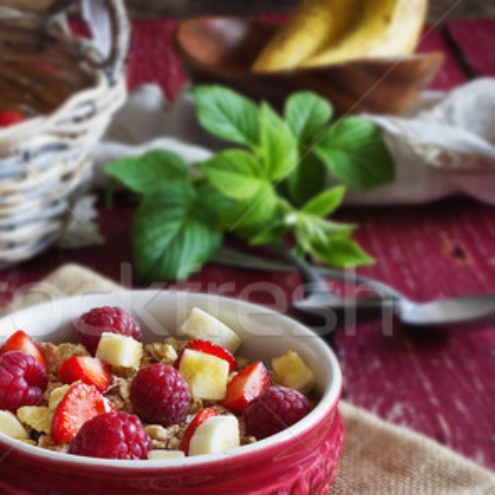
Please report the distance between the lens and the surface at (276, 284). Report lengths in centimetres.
From the lens, the surface at (276, 284) is about 81.5 centimetres away.

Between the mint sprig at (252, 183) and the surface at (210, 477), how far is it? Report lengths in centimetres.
Between the surface at (210, 477) and the mint sprig at (252, 183), the distance is 28.9 centimetres.

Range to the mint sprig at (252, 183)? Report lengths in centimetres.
From the viewpoint of this photo, the mint sprig at (252, 183) is 81.1 centimetres away.

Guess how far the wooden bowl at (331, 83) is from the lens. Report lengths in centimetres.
Looking through the camera, the wooden bowl at (331, 83) is about 89.9 centimetres away.

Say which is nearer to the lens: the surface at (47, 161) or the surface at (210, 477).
Looking at the surface at (47, 161) and the surface at (210, 477), the camera sits closer to the surface at (210, 477).

